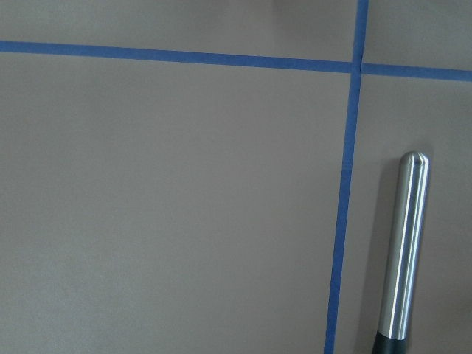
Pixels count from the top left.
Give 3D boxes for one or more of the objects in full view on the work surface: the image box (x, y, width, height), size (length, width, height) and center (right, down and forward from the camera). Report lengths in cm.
silver metal rod: [378, 152, 51, 188], [17.2, 2.7, 1.8], [15.4, 6.4, 31.9] cm

